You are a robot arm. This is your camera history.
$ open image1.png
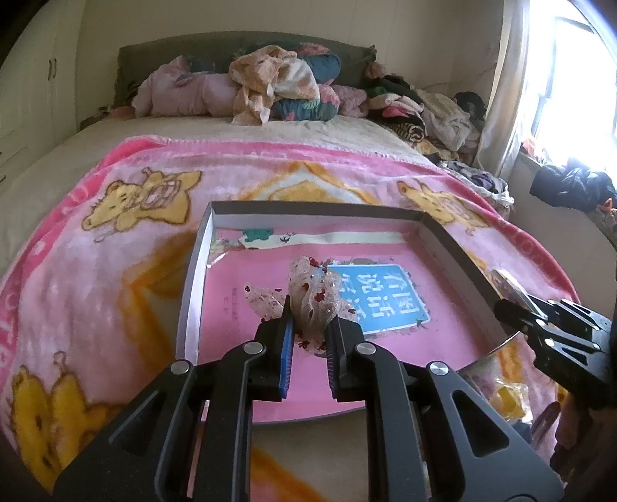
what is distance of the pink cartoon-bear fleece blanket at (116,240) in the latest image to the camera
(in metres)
~0.223 m
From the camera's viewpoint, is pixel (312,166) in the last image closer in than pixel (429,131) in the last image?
yes
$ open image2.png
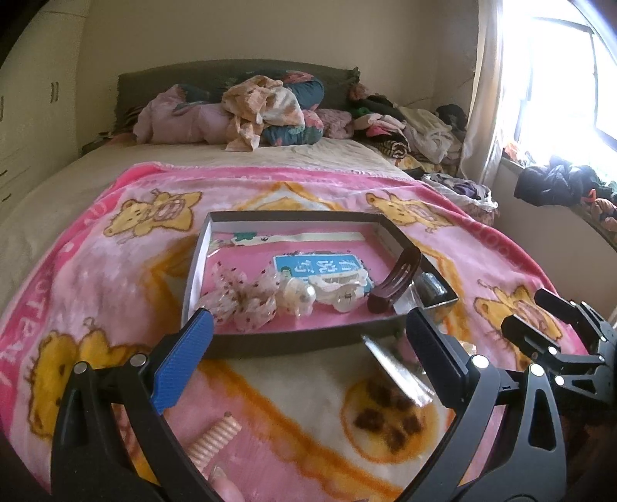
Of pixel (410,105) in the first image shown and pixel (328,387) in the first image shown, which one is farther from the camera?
pixel (410,105) in the first image shown
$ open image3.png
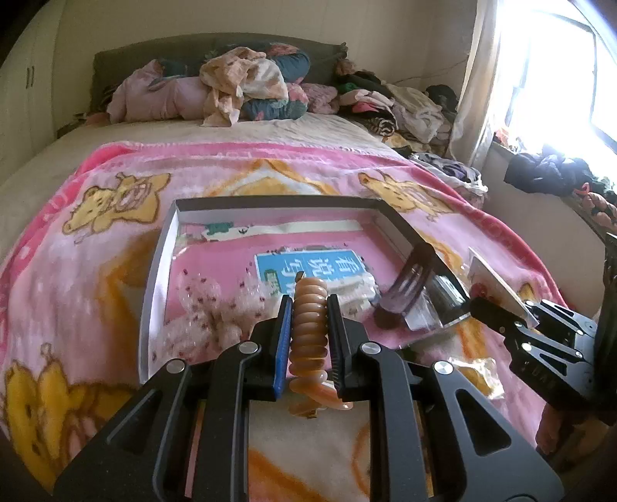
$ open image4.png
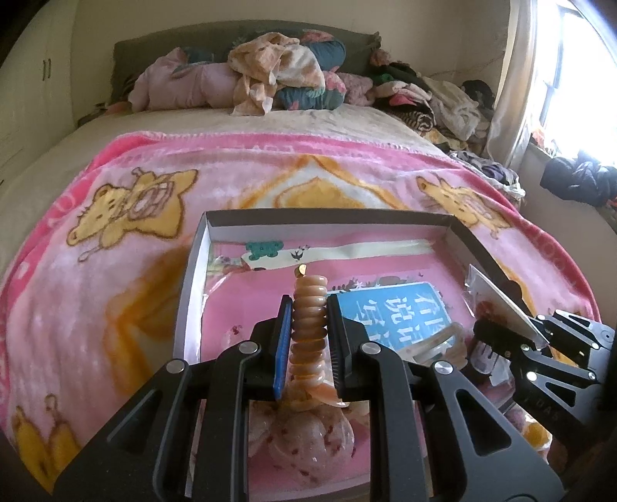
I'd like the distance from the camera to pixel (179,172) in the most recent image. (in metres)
~0.323 m
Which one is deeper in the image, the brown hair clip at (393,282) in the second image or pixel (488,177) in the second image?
pixel (488,177) in the second image
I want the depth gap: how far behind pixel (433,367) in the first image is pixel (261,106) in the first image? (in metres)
~0.773 m
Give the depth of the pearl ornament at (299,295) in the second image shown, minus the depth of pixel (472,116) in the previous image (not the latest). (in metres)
-1.019 m
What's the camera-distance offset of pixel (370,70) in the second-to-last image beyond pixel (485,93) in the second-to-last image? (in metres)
~0.626 m
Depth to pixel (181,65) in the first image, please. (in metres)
~1.129 m
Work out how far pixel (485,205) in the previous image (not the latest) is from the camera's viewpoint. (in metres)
~1.363 m
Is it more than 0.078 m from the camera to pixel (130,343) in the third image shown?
yes
